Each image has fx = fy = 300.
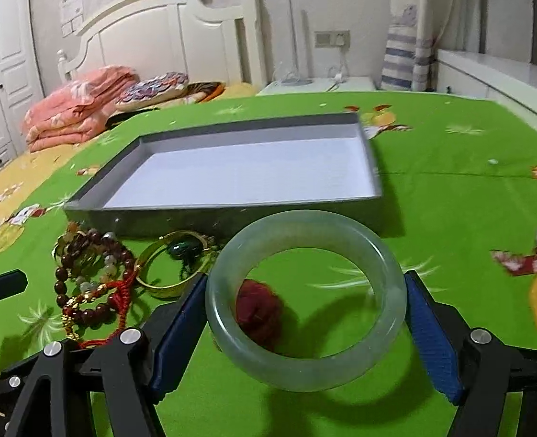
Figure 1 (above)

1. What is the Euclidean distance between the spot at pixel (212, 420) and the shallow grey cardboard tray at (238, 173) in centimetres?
22.7 cm.
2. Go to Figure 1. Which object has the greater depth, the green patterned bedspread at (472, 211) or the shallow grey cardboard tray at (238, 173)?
The shallow grey cardboard tray.
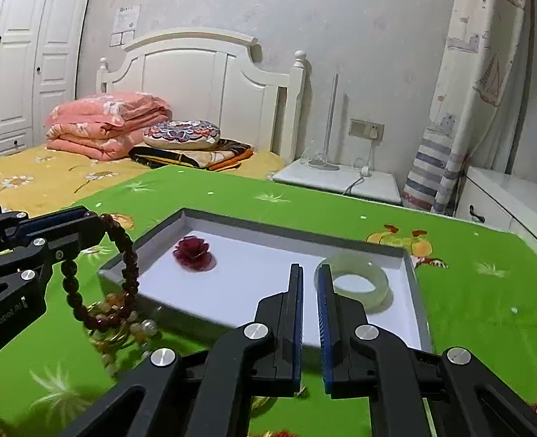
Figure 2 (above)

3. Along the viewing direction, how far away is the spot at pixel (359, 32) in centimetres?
118.2 cm.
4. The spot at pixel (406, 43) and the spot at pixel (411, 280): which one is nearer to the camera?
The spot at pixel (411, 280).
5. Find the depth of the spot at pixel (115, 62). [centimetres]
171.5 cm.
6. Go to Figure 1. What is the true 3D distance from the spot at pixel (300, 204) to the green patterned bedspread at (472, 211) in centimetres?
14.0 cm.
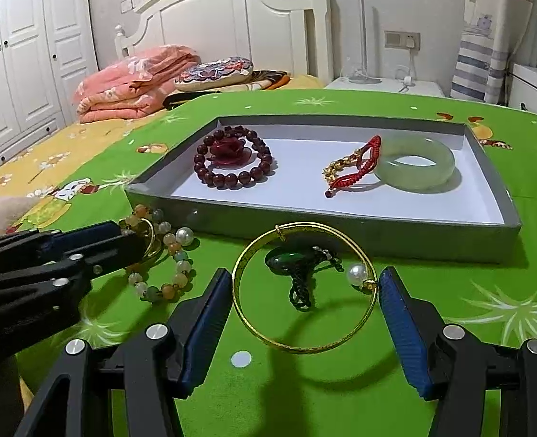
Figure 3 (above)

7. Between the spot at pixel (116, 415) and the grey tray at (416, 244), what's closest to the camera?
The spot at pixel (116, 415).
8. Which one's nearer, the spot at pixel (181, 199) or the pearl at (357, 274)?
The pearl at (357, 274).
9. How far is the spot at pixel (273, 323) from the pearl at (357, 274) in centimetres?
5.2 cm.
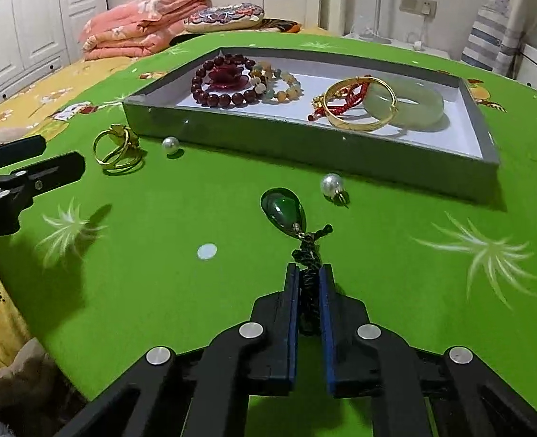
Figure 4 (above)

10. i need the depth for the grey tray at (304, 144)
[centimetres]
17.7 cm.
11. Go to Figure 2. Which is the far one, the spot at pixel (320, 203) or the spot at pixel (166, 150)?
The spot at pixel (166, 150).
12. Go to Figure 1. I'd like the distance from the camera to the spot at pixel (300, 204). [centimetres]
18.6 cm.
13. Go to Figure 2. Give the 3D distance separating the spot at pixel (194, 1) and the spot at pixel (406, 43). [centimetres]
124.2 cm.
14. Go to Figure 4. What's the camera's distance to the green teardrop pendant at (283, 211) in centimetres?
15.5 cm.
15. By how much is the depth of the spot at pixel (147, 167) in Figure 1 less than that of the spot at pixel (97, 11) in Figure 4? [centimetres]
129.2 cm.
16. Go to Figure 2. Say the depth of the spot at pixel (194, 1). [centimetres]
138.4 cm.
